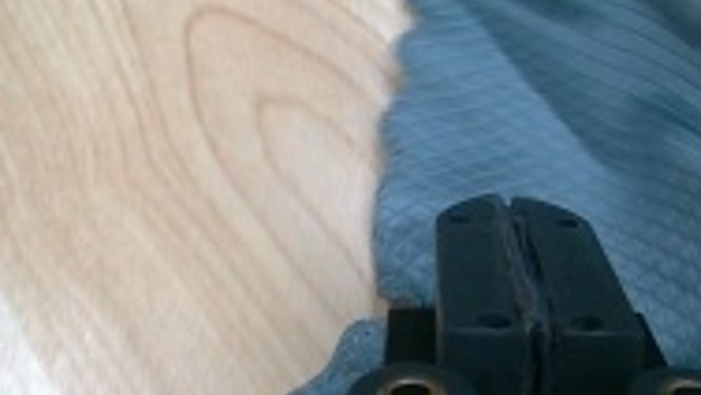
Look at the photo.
**Does the spot at (x=374, y=117) appear closer to the camera than the spot at (x=680, y=311) in this picture? Yes or no?**
No

**Estimate the distance between the camera and the spot at (x=9, y=154). (in meters) Roughly is fine. Reply in plain English.**
The camera is separated from the spot at (x=9, y=154) by 0.13 m.

**Could you work out the distance between the spot at (x=680, y=311) and the spot at (x=598, y=65)? (in meters) Roughly is fine. Reply in plain English.**
The real-world distance between the spot at (x=680, y=311) and the spot at (x=598, y=65) is approximately 0.04 m.

**How far does the camera sit from the spot at (x=598, y=65)? (in meters) Roughly is fine. Reply in plain English.**
From the viewpoint of this photo, the spot at (x=598, y=65) is 0.11 m away.

**need distance the spot at (x=247, y=299) to the spot at (x=31, y=214)
(in meters) Roughly is fine. Reply in plain English.**
From the spot at (x=247, y=299) to the spot at (x=31, y=214) it is 0.04 m.

